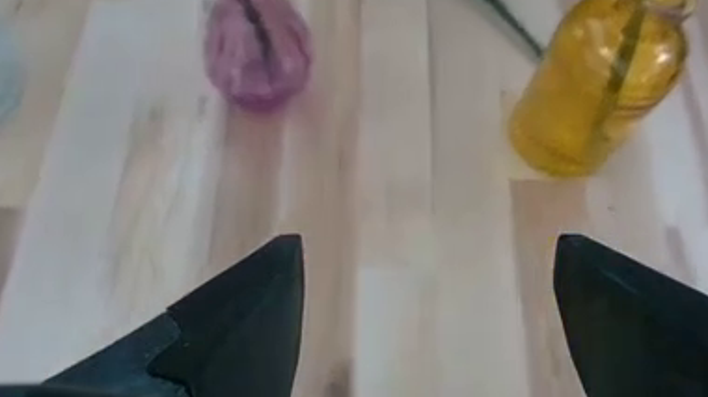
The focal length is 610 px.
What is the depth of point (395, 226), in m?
0.338
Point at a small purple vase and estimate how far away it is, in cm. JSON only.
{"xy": [259, 36], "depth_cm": 31.1}
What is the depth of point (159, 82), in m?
0.367
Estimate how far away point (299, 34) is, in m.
0.330
